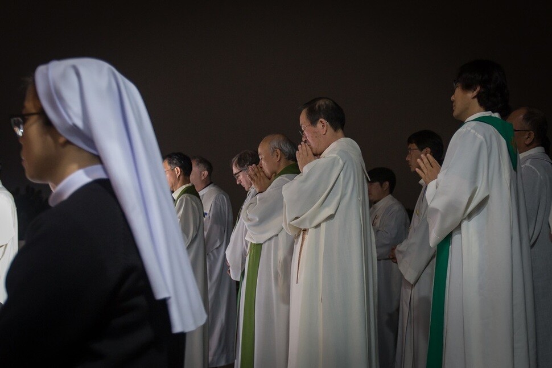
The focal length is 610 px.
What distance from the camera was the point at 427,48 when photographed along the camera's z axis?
777cm

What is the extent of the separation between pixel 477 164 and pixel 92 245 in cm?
233

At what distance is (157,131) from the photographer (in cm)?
835

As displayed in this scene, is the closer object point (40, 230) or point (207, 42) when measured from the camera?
point (40, 230)

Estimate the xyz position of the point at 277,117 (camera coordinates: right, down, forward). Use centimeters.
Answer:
(2, -89, 816)

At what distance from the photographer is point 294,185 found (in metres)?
3.80

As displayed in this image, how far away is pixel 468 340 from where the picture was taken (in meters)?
3.10

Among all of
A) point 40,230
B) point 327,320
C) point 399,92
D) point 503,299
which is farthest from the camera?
point 399,92

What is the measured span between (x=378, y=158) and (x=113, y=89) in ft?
21.4

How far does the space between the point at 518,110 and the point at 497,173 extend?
53.0 inches

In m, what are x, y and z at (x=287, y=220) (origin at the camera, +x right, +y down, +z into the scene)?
(0.07, 0.23, 3.84)

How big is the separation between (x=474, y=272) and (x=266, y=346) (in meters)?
1.98

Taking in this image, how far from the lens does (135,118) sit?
1.54 metres

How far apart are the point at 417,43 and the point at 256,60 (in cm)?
212

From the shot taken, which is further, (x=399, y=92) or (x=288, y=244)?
(x=399, y=92)

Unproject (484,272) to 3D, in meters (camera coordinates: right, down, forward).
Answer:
(1.07, 0.45, 3.12)

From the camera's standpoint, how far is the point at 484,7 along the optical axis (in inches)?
300

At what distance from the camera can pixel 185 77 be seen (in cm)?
838

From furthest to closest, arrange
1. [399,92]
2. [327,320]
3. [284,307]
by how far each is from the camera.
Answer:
[399,92] → [284,307] → [327,320]

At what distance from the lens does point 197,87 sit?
8.36 meters

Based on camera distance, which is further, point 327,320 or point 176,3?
point 176,3

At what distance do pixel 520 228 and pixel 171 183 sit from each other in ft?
10.0

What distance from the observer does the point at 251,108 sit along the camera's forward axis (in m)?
8.24
